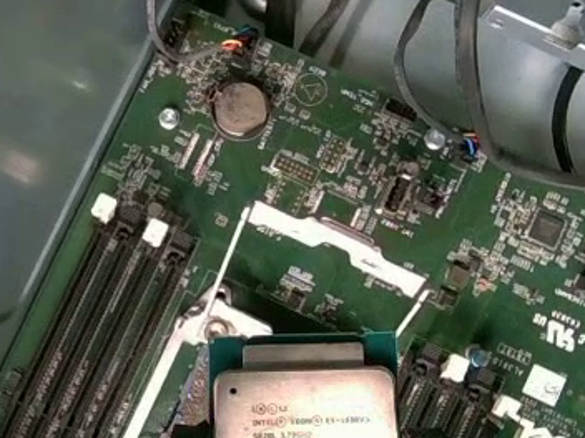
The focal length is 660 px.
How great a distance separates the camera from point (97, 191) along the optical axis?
24.7 centimetres

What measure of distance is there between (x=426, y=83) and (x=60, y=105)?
142 mm

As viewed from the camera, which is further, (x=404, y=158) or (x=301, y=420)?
(x=404, y=158)

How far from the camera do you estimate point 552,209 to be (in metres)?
0.249

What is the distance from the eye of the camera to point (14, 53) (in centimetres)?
15.5

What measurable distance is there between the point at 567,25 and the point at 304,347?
106 mm

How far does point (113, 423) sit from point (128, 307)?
1.72 inches

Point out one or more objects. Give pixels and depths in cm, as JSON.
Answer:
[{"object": "cpu cover", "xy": [361, 253], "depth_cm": 24.8}]

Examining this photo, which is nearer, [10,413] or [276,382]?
[276,382]

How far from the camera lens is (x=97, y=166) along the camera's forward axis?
0.817ft

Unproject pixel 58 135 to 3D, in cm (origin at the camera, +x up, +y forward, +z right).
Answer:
(2.7, 20.5, -7.4)

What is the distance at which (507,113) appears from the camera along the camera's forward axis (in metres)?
0.261

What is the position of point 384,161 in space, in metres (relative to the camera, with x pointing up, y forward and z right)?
(0.022, 0.250, 0.035)

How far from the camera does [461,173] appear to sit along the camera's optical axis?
249mm

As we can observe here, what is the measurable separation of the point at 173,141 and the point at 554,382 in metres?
0.168

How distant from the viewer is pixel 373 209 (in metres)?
0.248

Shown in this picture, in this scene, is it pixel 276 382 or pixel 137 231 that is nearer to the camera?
pixel 276 382

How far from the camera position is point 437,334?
0.247 meters
